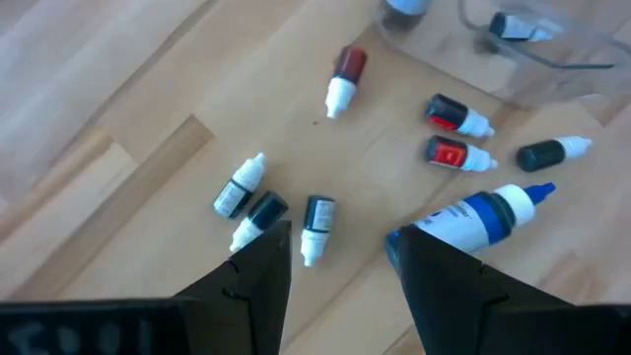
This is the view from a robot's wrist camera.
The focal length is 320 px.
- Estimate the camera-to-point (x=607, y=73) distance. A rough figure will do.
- Somewhere near 25 cm.
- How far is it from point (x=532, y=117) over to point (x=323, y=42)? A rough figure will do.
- Somewhere around 17 cm.
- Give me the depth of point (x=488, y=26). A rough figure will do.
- I'd say 24 cm.
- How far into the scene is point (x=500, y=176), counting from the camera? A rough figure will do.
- 24 cm.
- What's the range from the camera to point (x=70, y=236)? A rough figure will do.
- Depth: 22 cm.
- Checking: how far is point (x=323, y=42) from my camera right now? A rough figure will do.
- Maybe 23 cm.
